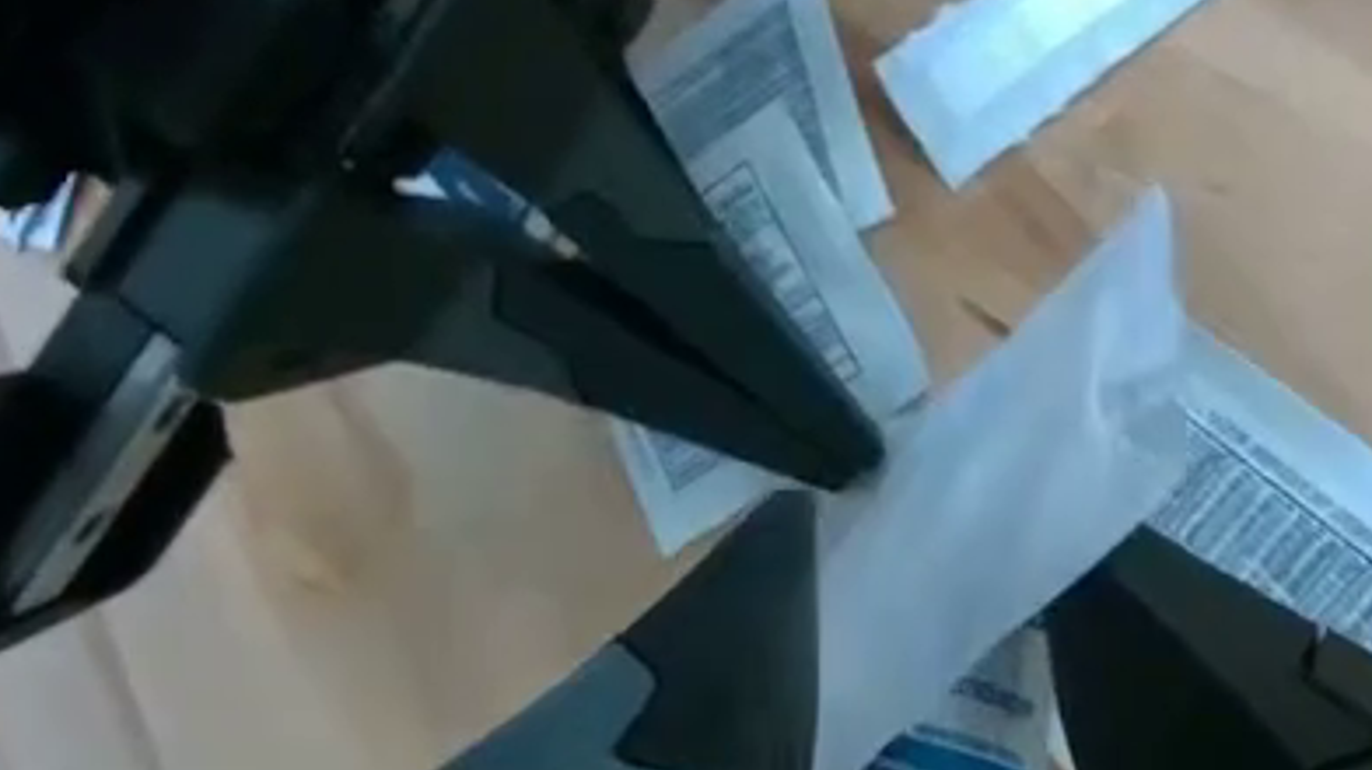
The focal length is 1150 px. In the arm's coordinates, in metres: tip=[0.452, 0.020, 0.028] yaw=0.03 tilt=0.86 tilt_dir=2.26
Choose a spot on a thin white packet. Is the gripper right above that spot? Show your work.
Thin white packet: pixel (1034, 467)
Spot straight below the gripper: (1090, 581)
Gap right in the image ≈ -0.004 m
Gap up in the image ≈ 0.013 m
Image right, in the arm's axes = (cos(yaw), sin(yaw)) = (cos(0.03), sin(0.03)) = (1.000, 0.030)
Image up, in the arm's axes = (-sin(yaw), cos(yaw)) = (-0.030, 1.000)
Move = gap right × image right + gap up × image up = -0.004 × (1.000, 0.030) + 0.013 × (-0.030, 1.000) = (-0.004, 0.013) m
New position = tip + move = (0.452, 0.020) + (-0.004, 0.013) = (0.448, 0.033) m
Distance to move = √((-0.004)² + 0.013²) = 0.014 m
Lined up (within 0.02 m)? 0.014 < 0.02, so yes
